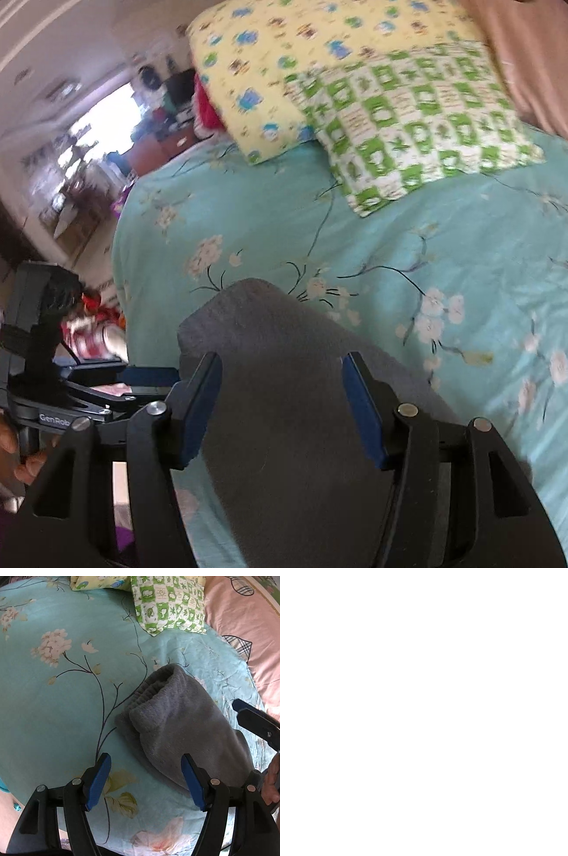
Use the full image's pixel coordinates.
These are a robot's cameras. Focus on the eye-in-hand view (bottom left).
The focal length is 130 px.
What's the as-the-crow-flies distance from the turquoise flowered bedspread near x=41, y=696 to point x=144, y=619? A rough figure will do.
about 11 inches
is point x=168, y=637 nearer to camera compared to point x=168, y=821
no
what depth is point x=166, y=803 at
A rough figure will do.
about 6 inches
